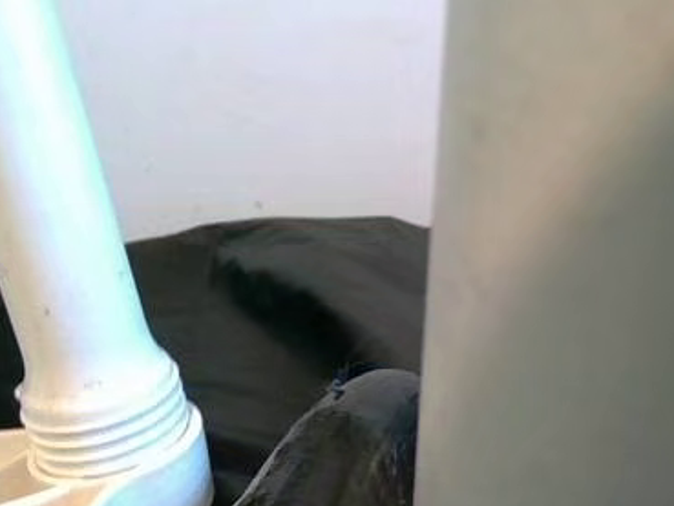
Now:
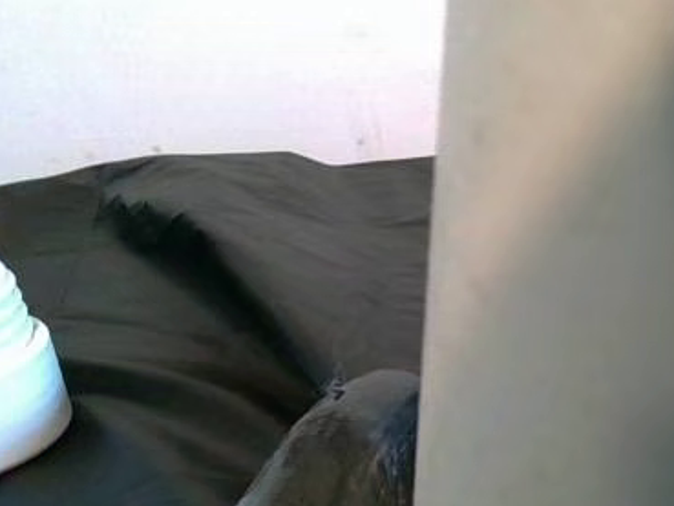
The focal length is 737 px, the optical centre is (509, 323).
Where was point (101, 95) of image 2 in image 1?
[210, 153]
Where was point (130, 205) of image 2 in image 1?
[247, 270]
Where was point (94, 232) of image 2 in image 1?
[210, 294]
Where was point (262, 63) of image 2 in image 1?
[363, 125]
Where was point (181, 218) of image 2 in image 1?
[297, 285]
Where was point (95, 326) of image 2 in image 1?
[225, 398]
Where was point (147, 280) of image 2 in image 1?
[269, 350]
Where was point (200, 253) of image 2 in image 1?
[318, 324]
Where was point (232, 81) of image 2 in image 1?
[334, 141]
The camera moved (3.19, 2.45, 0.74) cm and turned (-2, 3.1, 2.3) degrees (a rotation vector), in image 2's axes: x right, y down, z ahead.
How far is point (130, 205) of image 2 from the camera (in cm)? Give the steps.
In image 1: (247, 270)
Lens distortion: small
With the camera's turn undone = (247, 270) rotated by (2, -3.1, -2.3) degrees = (198, 254)
Disparity in x = 198 - 130 = 68 px
Pixels from centre = 198 - 509 = -311 px
Depth = (focal length × move right - pixels from centre × move ahead) / disparity = (737 × 3.19 - (-311) × 0.74) / 68 = (2351.03 - (-230.14)) / 68 = 2581.17 / 68 = 38.0 cm
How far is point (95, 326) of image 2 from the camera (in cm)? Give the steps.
In image 1: (225, 398)
Lens distortion: small
With the camera's turn undone = (225, 398) rotated by (2, -3.1, -2.3) degrees = (182, 386)
Disparity in x = 182 - 95 = 87 px
Pixels from centre = 182 - 509 = -327 px
Depth = (focal length × move right - pixels from centre × move ahead) / disparity = (737 × 3.19 - (-327) × 0.74) / 87 = (2351.03 - (-241.98)) / 87 = 2593.01 / 87 = 29.8 cm
